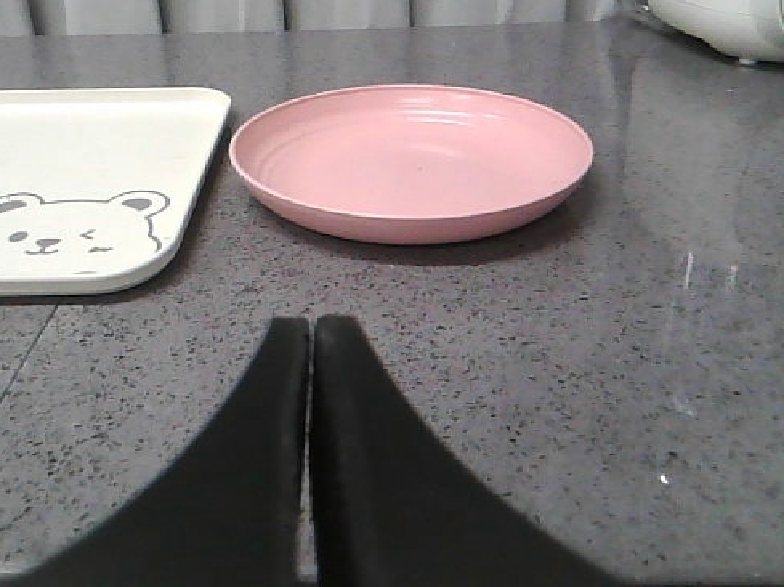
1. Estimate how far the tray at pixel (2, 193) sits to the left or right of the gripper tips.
17.3cm left
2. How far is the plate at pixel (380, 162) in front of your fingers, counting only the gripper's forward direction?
about 34.1cm
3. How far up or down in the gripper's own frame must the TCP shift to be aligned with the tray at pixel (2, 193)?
10.0cm down
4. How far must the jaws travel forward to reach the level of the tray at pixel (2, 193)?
about 32.1cm
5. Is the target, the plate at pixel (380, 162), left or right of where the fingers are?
right
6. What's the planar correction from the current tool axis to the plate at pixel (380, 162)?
4.4cm right and 8.9cm down
